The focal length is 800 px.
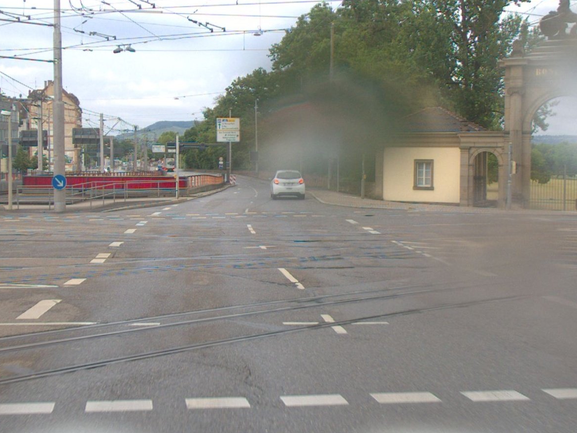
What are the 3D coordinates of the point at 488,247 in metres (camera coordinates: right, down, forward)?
(4.51, 0.66, 18.29)

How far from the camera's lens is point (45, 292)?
424 inches

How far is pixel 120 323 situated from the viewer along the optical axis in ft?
27.6

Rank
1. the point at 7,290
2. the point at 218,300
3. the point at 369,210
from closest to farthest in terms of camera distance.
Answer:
the point at 218,300, the point at 7,290, the point at 369,210

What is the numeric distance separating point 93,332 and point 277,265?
6831 millimetres

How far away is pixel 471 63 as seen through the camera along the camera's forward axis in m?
68.6

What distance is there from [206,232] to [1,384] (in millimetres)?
15518

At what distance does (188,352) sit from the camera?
7.26m

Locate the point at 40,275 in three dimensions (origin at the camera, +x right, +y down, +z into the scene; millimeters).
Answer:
(-4023, 912, 12807)

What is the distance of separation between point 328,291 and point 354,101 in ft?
149

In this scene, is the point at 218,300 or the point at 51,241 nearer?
the point at 218,300

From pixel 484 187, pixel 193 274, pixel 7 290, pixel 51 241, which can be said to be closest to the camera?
pixel 7 290

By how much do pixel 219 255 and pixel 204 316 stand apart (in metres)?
7.09

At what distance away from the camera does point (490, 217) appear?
27.0 metres

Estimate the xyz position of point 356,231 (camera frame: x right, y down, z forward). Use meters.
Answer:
(1.86, 0.38, 22.05)

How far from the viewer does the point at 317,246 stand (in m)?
18.1

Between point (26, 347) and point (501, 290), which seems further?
point (501, 290)

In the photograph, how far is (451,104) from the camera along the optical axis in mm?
60880

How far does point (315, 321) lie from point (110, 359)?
9.36 ft

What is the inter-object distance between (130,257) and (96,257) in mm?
644

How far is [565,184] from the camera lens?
45300 mm

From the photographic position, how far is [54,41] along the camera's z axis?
31283 mm

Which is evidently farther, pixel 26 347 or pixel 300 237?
pixel 300 237
